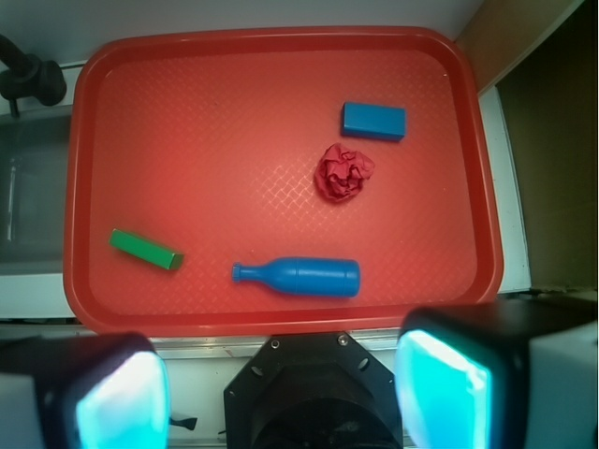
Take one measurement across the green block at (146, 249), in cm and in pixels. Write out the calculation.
Real size: about 6.8 cm
Opposite edges: (112, 235), (179, 264)
Size in pixels = sqrt((179 - 112)^2 + (264 - 235)^2) = 73 px
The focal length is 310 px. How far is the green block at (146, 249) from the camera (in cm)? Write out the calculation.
Depth = focal length * real size / size in pixels = 310 * 6.8 / 73 = 28.9 cm
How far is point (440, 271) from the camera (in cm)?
30.1
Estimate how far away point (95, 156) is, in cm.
30.5
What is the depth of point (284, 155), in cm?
30.9
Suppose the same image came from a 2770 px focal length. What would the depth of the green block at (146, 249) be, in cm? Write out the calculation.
Depth = focal length * real size / size in pixels = 2770 * 6.8 / 73 = 258.0 cm
